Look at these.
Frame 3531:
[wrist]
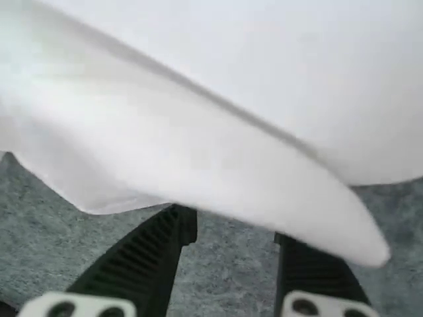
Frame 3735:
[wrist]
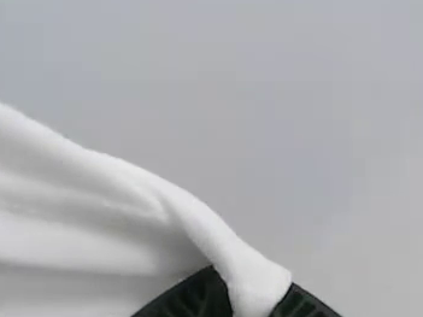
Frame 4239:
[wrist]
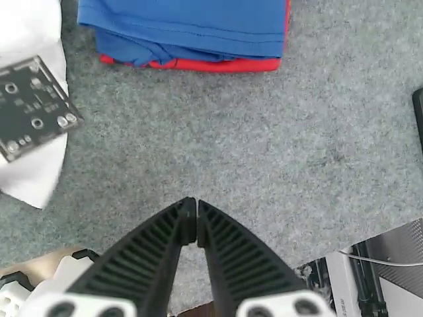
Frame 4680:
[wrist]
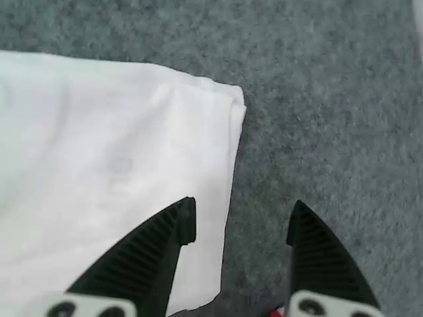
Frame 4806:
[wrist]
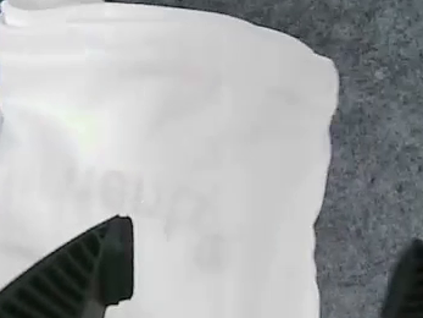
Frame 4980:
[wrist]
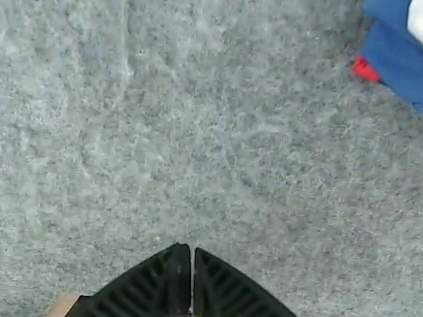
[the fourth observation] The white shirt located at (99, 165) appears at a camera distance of 7.2 inches.
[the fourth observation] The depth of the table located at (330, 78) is 9.4 inches.
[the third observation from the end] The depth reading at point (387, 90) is 10.5 inches.
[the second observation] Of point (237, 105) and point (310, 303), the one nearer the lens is point (310, 303).
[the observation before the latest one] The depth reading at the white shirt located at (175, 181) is 8.3 inches.
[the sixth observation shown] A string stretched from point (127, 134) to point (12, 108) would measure 2.0 inches.
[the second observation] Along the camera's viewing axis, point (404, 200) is 13.5 inches out.
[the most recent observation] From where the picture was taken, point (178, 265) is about 4.9 inches away.
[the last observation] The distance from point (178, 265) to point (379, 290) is 6.2 inches.
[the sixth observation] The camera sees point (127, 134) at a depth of 8.0 inches.
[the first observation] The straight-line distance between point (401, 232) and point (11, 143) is 6.9 inches.
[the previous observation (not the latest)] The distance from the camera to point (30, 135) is 8.1 inches.
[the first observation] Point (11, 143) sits 5.0 inches from the camera.
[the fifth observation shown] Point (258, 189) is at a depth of 8.6 inches.
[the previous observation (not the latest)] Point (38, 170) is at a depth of 8.1 inches.
